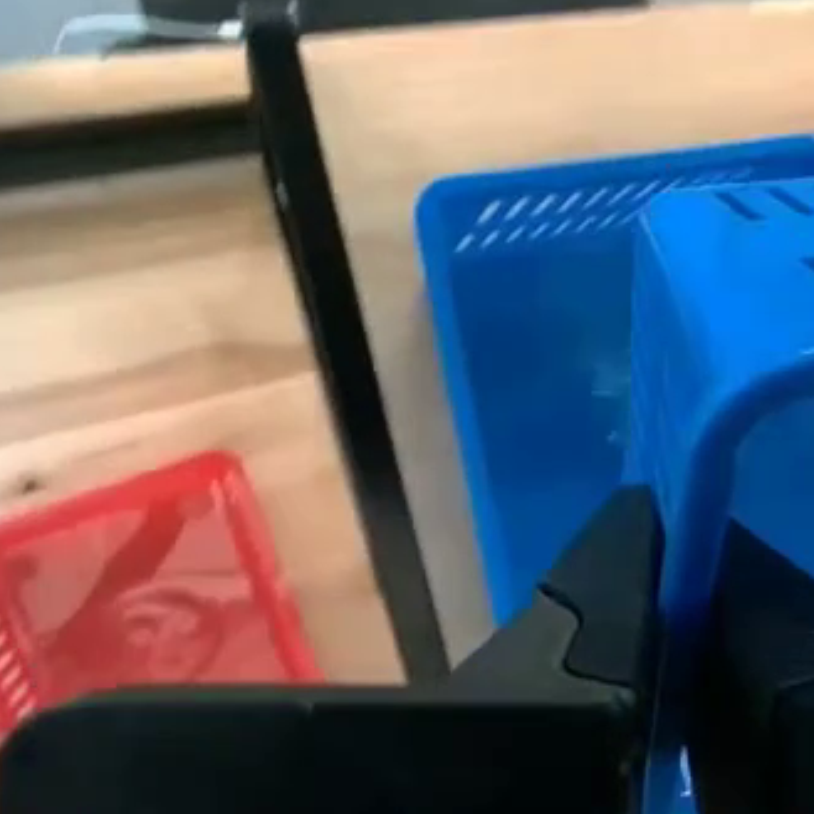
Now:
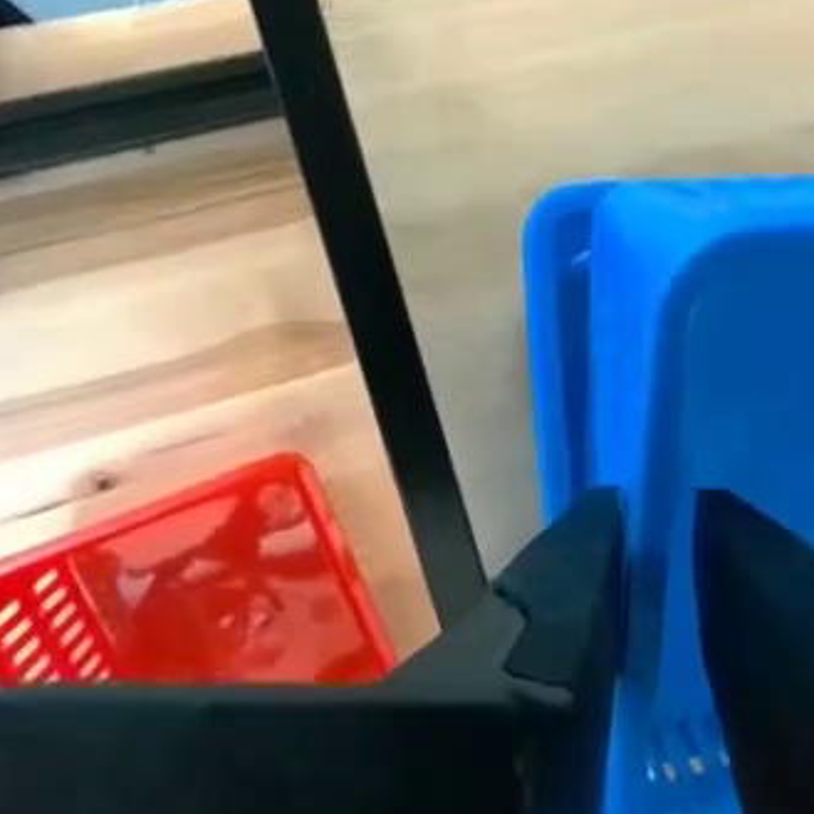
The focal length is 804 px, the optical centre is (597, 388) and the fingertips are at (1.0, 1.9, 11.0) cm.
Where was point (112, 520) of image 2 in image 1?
[39, 517]
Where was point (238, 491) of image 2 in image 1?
[169, 492]
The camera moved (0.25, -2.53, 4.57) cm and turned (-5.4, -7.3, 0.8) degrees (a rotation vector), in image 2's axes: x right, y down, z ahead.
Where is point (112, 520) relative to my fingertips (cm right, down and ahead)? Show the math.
Same point in image 1: (39, 517)
Lens distortion: small
With the camera's turn undone = (39, 517) rotated by (5.4, 7.3, -0.8) degrees = (185, 440)
Shift in y = 440 − 520 = -80 px
Pixels from centre = 440 − 388 = 52 px
Depth = (focal length × move down − pixels from centre × move ahead) ÷ shift = (804 × (-2.53) − 52 × 4.57) ÷ (-80) = (-2034.12 − 237.64) ÷ (-80) = -2271.76 ÷ (-80) = 28.4 cm
Right of the camera ≈ -17.3 cm
Down from the camera ≈ 4.7 cm
From the fingertips = (right, down, depth) − fingertips = (-17.3, 4.7, 28.4) − (1.0, 1.9, 11.0) = (-18.3, 2.8, 17.4) cm
Between the fingers? no
